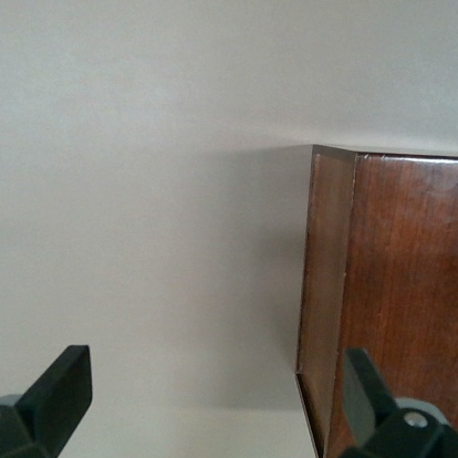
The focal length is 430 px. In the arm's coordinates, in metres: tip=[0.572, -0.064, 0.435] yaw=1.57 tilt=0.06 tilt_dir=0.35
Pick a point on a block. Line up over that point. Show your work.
Block: pixel (450, 264)
Spot straight below the gripper: (230, 209)
Error right in the picture: about 0.208 m
Error up in the picture: about -0.027 m
Picture right, in the arm's axes = (cos(yaw), sin(yaw)) = (cos(1.57), sin(1.57)) = (0.001, 1.000)
Picture up, in the arm's axes = (-sin(yaw), cos(yaw)) = (-1.000, 0.001)
Move = error right * picture right + error up * picture up = 0.208 * (0.001, 1.000) + (-0.027) * (-1.000, 0.001) = (0.027, 0.208) m
Goal = tip + move = (0.572, -0.064) + (0.027, 0.208) = (0.599, 0.144) m
Length of the move = sqrt(0.027^2 + 0.208^2) = 0.210 m
Already lined up (within 0.02 m)? 0.210 >= 0.02, so no
